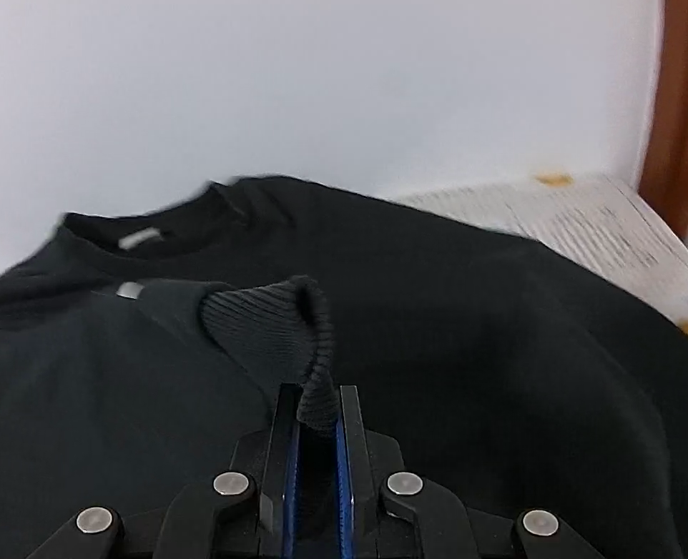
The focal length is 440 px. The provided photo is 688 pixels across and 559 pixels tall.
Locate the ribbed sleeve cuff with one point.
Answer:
[269,328]

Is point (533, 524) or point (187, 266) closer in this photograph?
point (533, 524)

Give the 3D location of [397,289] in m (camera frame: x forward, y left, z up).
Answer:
(0.286, -0.035, -0.007)

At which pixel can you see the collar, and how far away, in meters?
[144,235], 0.364 meters

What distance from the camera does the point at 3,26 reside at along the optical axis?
10.02 inches

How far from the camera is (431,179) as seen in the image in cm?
40.3

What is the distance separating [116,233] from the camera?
0.368m

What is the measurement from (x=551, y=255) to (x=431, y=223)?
3.62 inches

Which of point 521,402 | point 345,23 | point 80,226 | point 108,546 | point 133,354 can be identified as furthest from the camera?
point 80,226

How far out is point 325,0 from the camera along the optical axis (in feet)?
0.980

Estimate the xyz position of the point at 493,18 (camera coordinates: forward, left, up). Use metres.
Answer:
(0.315, -0.131, 0.222)

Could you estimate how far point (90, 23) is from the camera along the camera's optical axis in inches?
10.92

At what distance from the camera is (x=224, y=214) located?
359 mm

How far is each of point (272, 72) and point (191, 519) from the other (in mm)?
347

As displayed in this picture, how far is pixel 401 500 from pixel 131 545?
0.048m

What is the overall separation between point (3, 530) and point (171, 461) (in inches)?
5.62

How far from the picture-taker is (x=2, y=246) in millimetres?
405

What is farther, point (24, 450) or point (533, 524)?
point (24, 450)

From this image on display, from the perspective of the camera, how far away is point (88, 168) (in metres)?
0.366
